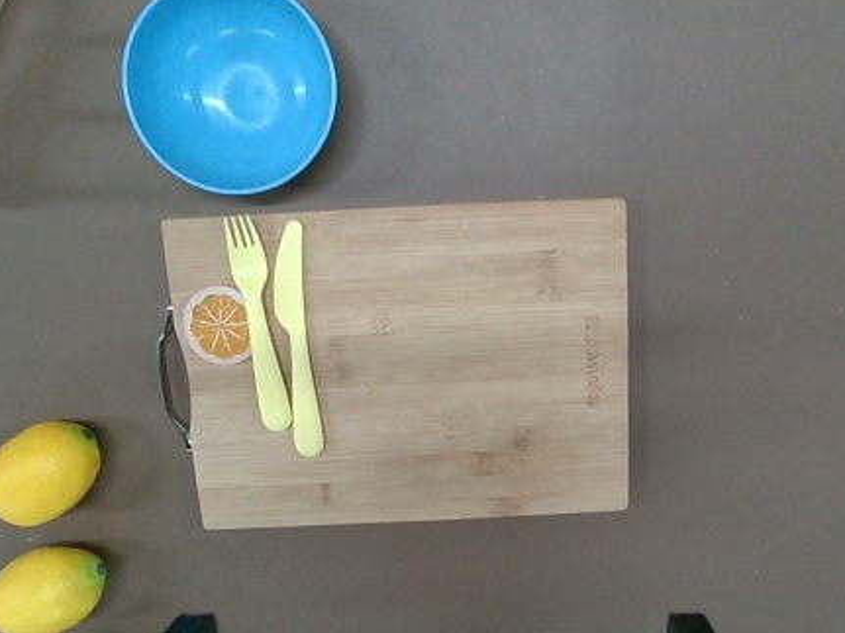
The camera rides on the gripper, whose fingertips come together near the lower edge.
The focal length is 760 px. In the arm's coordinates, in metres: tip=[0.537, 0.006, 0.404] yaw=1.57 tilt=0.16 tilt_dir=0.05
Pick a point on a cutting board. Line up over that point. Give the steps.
Cutting board: at (471, 330)
Spot straight below the gripper: (472, 296)
Gap right in the picture ~ -0.002 m
Gap up in the picture ~ -0.024 m
Picture right, in the arm's axes = (cos(yaw), sin(yaw)) = (cos(1.57), sin(1.57)) = (0.001, 1.000)
Picture up, in the arm's axes = (-sin(yaw), cos(yaw)) = (-1.000, 0.001)
Move = gap right * picture right + gap up * picture up = -0.002 * (0.001, 1.000) + (-0.024) * (-1.000, 0.001) = (0.024, -0.002) m
New position = tip + move = (0.537, 0.006) + (0.024, -0.002) = (0.561, 0.004) m
Distance to move = sqrt(0.024**2 + (-0.002)**2) = 0.024 m
Lined up already (within 0.02 m)? 0.024 >= 0.02, so no
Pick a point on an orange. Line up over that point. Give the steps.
Orange: at (214, 320)
Spot straight below the gripper: (472, 296)
Gap right in the picture ~ -0.186 m
Gap up in the picture ~ -0.011 m
Picture right, in the arm's axes = (cos(yaw), sin(yaw)) = (cos(1.57), sin(1.57)) = (0.001, 1.000)
Picture up, in the arm's axes = (-sin(yaw), cos(yaw)) = (-1.000, 0.001)
Move = gap right * picture right + gap up * picture up = -0.186 * (0.001, 1.000) + (-0.011) * (-1.000, 0.001) = (0.011, -0.186) m
New position = tip + move = (0.537, 0.006) + (0.011, -0.186) = (0.548, -0.180) m
Distance to move = sqrt(0.011**2 + (-0.186)**2) = 0.186 m
Lined up already (within 0.02 m)? 0.186 >= 0.02, so no
